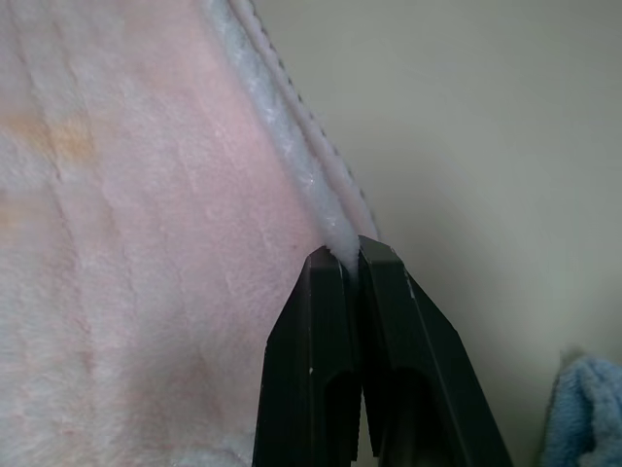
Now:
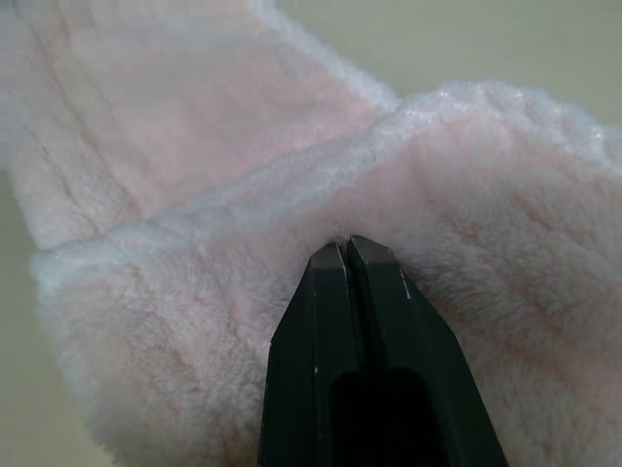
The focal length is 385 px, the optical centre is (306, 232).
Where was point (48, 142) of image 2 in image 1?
out of view
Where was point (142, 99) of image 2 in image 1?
out of view
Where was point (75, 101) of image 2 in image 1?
out of view
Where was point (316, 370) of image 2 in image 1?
on the gripper
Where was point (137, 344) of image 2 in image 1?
out of view
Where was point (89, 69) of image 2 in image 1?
out of view
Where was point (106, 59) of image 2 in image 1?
out of view
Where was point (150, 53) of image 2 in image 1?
out of view
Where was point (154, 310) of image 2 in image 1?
out of view
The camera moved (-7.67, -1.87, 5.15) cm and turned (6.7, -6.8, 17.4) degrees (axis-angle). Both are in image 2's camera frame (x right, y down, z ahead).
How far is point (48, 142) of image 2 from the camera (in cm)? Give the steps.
Match in image 1: out of view, so can't triangulate
Depth ≈ 12.0 cm
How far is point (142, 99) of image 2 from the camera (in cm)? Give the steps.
Match in image 1: out of view, so can't triangulate
Depth ≈ 13.4 cm
